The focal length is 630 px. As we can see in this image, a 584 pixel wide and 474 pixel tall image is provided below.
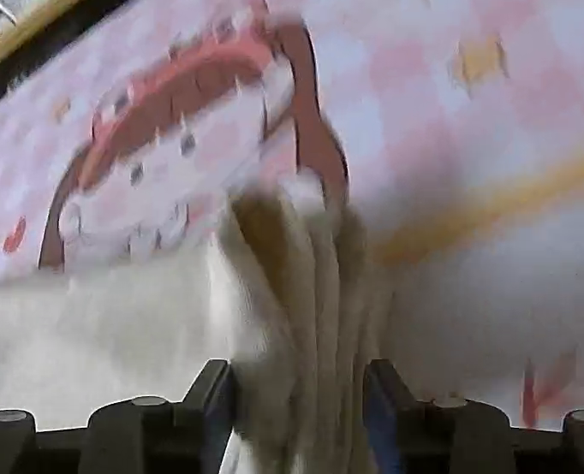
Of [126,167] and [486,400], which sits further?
[126,167]

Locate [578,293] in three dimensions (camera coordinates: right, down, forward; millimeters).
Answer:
(82, 16, 170)

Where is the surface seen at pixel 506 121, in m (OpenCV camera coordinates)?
(0.076, -0.041, 0.215)

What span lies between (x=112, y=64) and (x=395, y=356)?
1.098 feet

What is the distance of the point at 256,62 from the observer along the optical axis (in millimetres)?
327

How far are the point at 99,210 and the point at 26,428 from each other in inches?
10.78

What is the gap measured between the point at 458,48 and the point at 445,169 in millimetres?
60

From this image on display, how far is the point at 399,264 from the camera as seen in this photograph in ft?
0.697

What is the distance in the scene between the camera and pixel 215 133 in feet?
1.036

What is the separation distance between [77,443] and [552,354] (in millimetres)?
131

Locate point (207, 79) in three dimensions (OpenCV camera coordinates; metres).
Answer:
(-0.047, -0.087, 0.349)

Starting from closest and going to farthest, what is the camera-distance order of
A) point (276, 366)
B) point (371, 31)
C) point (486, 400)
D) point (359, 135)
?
1. point (276, 366)
2. point (486, 400)
3. point (359, 135)
4. point (371, 31)

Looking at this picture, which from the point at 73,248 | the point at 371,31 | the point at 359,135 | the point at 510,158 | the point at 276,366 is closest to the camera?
the point at 276,366

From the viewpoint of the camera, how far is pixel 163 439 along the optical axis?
0.306 feet

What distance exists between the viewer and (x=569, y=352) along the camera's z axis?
0.164 meters

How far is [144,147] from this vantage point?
34.8cm

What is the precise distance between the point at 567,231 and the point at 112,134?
0.930ft

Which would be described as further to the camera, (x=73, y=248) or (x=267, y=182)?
(x=73, y=248)

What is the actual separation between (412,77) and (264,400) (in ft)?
0.548

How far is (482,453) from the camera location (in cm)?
8.0

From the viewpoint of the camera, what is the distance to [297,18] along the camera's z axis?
0.328 metres

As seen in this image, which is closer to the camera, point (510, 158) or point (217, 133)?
point (510, 158)

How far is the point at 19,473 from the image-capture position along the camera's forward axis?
0.245ft
